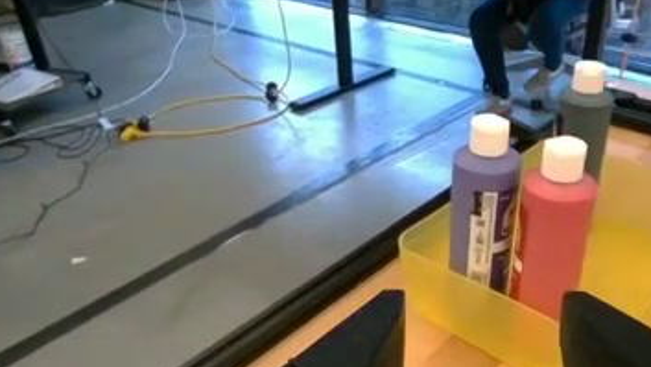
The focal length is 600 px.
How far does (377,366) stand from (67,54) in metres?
4.30

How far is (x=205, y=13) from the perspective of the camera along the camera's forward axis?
188.38 inches

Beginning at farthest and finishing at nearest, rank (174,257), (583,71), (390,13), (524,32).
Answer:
1. (390,13)
2. (524,32)
3. (174,257)
4. (583,71)

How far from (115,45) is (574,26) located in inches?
113.31

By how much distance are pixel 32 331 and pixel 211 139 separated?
125.5 centimetres

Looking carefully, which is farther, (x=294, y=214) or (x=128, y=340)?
(x=294, y=214)

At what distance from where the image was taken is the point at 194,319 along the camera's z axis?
1.77 meters

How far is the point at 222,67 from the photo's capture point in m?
3.67

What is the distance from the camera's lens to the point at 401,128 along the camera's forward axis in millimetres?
2837

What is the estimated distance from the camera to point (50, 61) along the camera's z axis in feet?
12.16

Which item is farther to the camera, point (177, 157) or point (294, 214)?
point (177, 157)

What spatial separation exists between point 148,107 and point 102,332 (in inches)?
66.07

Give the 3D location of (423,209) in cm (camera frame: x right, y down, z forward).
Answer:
(9.6, 2.5, 57.6)

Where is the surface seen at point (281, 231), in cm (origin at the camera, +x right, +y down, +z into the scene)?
(-14.6, 16.9, 214.3)

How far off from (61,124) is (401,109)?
1.61 meters

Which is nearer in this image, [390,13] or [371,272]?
[371,272]

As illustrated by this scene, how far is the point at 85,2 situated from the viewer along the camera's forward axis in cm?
481.2

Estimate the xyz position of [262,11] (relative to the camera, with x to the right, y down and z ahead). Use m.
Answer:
(-0.448, -1.293, 4.714)

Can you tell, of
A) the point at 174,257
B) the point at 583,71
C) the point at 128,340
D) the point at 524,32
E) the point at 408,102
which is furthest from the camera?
the point at 408,102

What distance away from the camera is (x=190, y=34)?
4.31 meters

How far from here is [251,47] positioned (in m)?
4.00

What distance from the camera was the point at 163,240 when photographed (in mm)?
2142

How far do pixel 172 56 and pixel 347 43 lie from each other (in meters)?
1.27
